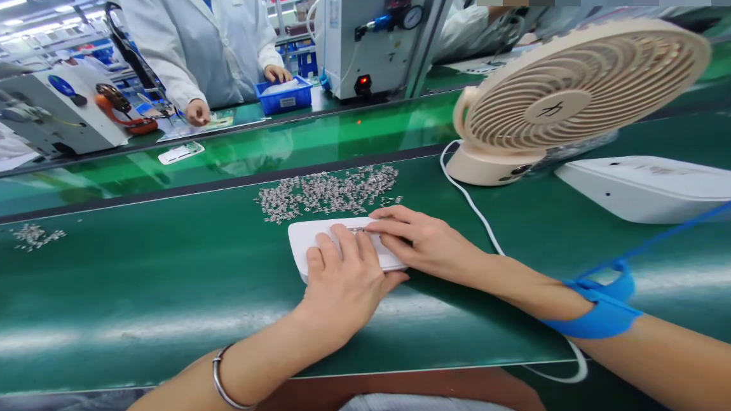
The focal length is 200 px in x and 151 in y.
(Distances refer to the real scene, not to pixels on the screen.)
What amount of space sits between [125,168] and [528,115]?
39.71 inches

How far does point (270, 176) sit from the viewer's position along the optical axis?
0.38 m

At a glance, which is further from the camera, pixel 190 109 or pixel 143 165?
pixel 143 165

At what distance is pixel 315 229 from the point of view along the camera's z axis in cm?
23.1

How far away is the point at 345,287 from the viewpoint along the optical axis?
17.7cm

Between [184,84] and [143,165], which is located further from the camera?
[143,165]

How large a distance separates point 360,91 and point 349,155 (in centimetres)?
26.4

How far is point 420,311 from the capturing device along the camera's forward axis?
230 millimetres

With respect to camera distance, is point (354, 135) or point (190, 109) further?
point (354, 135)

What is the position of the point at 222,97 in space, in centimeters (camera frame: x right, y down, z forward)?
(-54.1, -57.7, 69.0)

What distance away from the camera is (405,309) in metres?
0.23

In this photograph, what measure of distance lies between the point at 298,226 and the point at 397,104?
0.64m

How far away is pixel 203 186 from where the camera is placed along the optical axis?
0.36m

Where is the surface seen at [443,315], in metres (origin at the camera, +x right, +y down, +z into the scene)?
(0.069, 0.141, 0.232)

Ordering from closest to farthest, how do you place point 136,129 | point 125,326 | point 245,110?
point 125,326
point 136,129
point 245,110

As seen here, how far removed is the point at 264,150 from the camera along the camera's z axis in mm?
932

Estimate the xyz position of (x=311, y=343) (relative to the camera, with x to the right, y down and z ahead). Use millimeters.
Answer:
(-39, 143, 148)

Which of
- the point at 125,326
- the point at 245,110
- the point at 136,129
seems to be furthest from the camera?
the point at 245,110

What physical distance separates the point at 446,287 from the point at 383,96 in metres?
0.71

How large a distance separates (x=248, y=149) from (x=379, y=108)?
1.804 ft

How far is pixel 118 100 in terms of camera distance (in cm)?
43.3

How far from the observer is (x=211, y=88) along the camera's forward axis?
2.084 ft

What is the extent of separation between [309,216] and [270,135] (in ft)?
2.65
